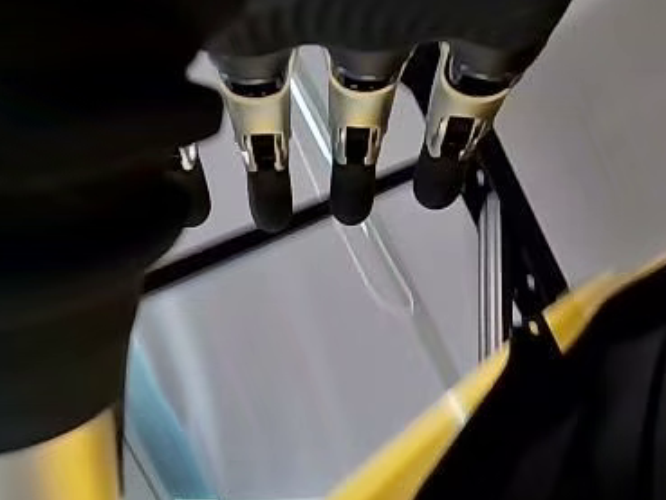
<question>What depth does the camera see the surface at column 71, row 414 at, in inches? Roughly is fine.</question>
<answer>It's 3 inches away.</answer>
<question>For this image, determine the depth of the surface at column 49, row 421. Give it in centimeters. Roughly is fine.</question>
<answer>7 centimeters.</answer>
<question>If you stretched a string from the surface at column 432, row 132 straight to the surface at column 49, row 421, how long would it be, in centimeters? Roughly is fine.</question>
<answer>About 13 centimeters apart.</answer>
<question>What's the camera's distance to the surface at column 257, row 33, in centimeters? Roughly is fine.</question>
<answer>Around 8 centimeters.</answer>
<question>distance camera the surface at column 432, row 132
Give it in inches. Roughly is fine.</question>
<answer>6 inches, roughly.</answer>
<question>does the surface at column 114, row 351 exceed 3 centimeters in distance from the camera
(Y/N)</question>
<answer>Y</answer>
